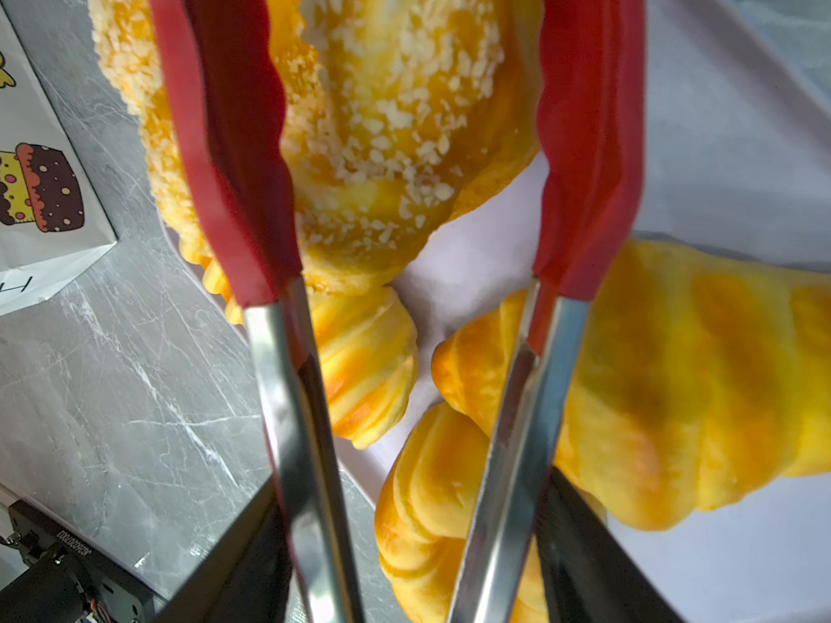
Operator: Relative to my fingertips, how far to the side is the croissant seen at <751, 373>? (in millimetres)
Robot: Probably 79 mm right.
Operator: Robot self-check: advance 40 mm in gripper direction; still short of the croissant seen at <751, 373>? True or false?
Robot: False.
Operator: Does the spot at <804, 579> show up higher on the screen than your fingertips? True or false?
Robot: False.
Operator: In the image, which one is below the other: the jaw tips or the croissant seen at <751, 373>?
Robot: In the image, the jaw tips are below the croissant seen at <751, 373>.
